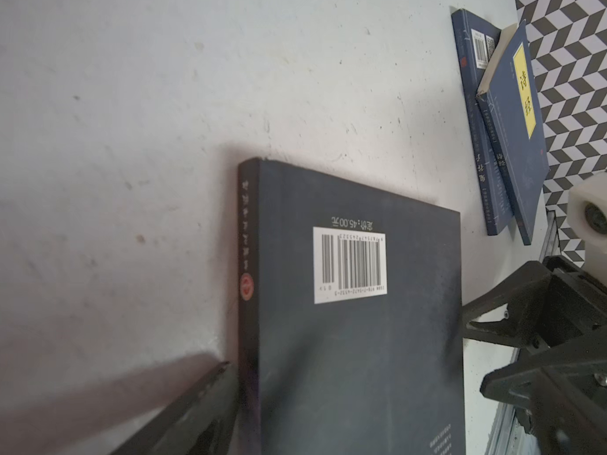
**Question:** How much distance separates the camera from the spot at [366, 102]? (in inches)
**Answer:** 6.8 in

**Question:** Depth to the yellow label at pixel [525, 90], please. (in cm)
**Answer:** 31.3 cm

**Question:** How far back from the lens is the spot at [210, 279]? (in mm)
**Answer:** 104 mm

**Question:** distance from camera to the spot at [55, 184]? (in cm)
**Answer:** 8.3 cm

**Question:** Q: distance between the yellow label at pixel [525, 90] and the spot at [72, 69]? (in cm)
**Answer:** 40.8 cm

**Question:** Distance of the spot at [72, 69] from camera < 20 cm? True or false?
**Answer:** true

